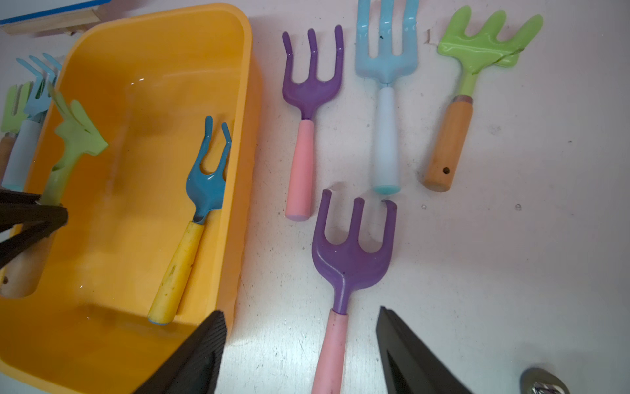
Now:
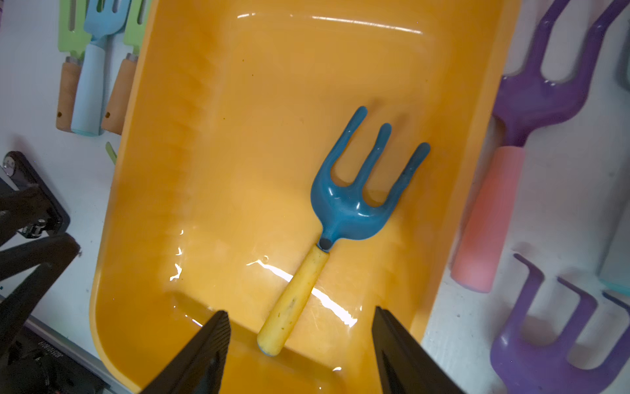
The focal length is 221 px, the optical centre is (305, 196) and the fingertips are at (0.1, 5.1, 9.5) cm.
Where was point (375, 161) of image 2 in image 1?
[228, 150]
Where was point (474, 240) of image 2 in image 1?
[292, 184]
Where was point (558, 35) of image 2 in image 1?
[323, 57]
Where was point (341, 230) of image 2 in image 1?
[212, 205]
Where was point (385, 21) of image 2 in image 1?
[219, 67]
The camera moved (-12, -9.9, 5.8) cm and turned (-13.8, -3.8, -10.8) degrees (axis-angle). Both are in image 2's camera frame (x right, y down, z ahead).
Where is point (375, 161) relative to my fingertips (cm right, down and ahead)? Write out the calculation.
Same point in image 1: (228, 150)
Lens distortion: small
With the camera's turn undone = (228, 150) rotated by (13.8, 3.8, 10.8) degrees = (254, 78)
Disparity in x = 254 - 375 = -121 px
Pixels from centre = 254 - 305 = -51 px
Depth = (focal length * move right - pixels from centre * move ahead) / disparity = (221 * (-12) - (-51) * 5.8) / (-121) = (-2652 - (-295.8)) / (-121) = -2356.2 / (-121) = 19.5 cm
Right of the camera: about 6.1 cm
Down from the camera: about -2.9 cm
Offset = (right, down, depth) - fingertips = (6.1, -2.9, 19.5) - (0.1, 5.1, 9.5) = (6.0, -8.0, 10.0) cm
If I closed now, would that point be between the fingertips? no
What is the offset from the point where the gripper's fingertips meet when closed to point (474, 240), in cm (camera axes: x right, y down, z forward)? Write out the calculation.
Same point in image 1: (292, 184)
Lens distortion: small
With the camera's turn undone = (292, 184) rotated by (13.8, 3.8, 10.8) degrees = (314, 128)
Disparity in x = 314 - 474 = -160 px
Pixels from centre = 314 - 305 = 9 px
Depth = (focal length * move right - pixels from centre * move ahead) / disparity = (221 * (-12) - 9 * 5.8) / (-160) = (-2652 - 52.2) / (-160) = -2704.2 / (-160) = 16.9 cm
Right of the camera: about 13.0 cm
Down from the camera: about 3.1 cm
Offset = (right, down, depth) - fingertips = (13.0, 3.1, 16.9) - (0.1, 5.1, 9.5) = (12.9, -2.0, 7.4) cm
If I closed now, would that point be between the fingertips? no
